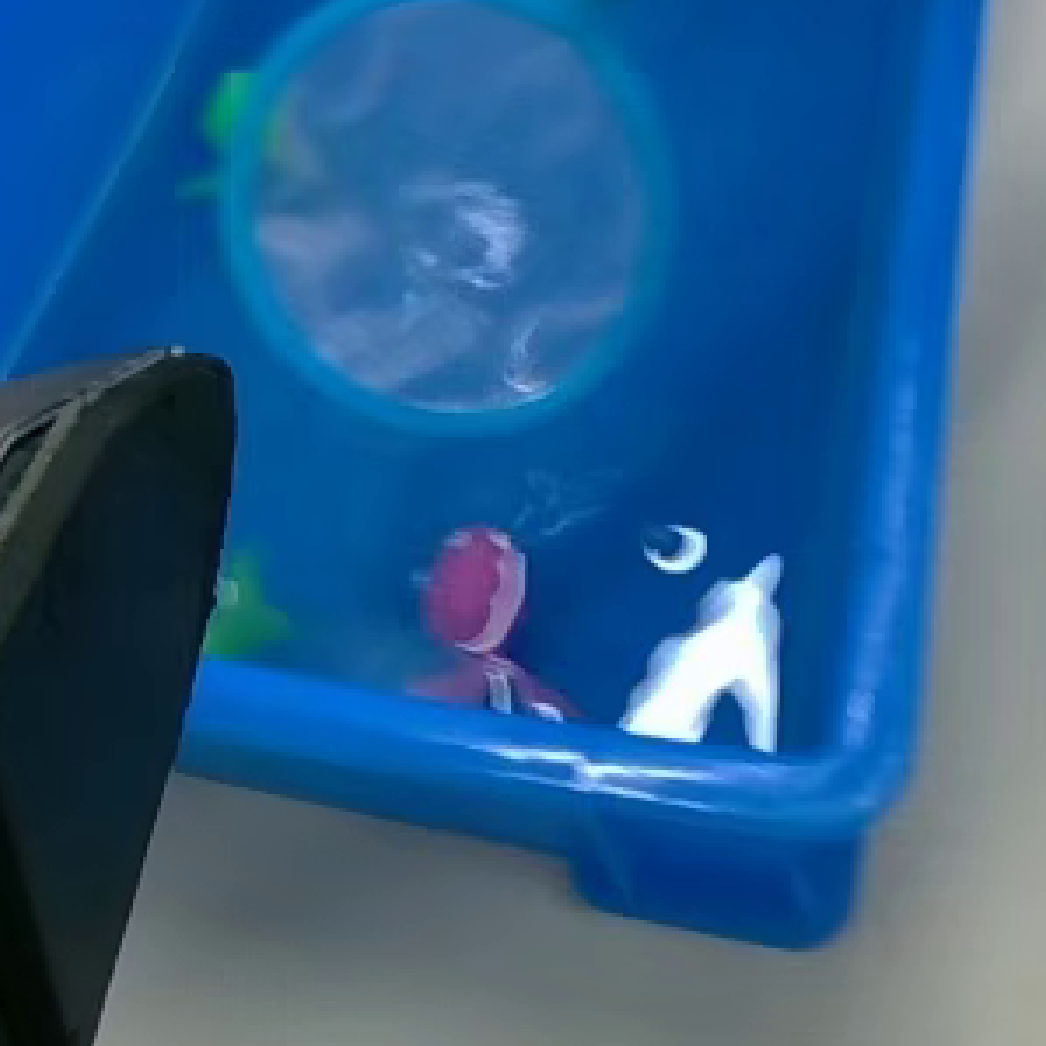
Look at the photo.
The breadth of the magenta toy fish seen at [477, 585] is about 1.7 centimeters.
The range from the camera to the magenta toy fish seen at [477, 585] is 23.6 centimeters.
